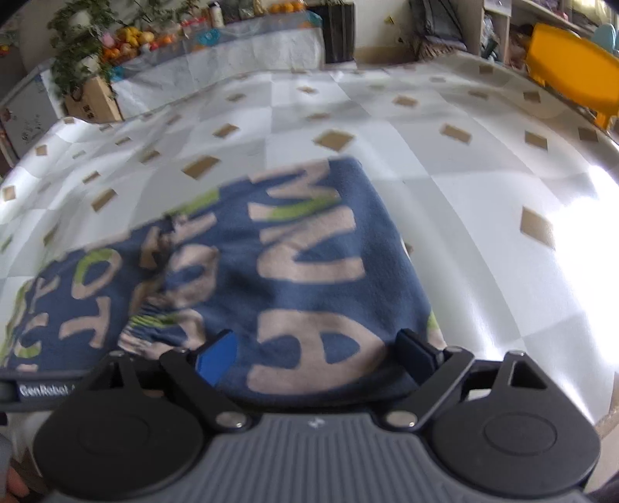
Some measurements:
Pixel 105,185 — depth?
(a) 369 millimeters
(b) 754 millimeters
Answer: (a) 369 millimeters
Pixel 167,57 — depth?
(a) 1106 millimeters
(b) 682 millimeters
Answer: (a) 1106 millimeters
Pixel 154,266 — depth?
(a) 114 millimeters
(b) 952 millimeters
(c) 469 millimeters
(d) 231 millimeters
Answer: (d) 231 millimeters
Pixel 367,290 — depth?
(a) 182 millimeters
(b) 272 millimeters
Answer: (a) 182 millimeters
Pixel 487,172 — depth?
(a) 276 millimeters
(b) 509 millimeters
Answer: (a) 276 millimeters
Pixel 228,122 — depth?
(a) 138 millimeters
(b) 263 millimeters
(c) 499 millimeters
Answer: (c) 499 millimeters
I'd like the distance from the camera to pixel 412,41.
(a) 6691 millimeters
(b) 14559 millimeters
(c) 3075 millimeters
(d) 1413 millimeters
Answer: (d) 1413 millimeters
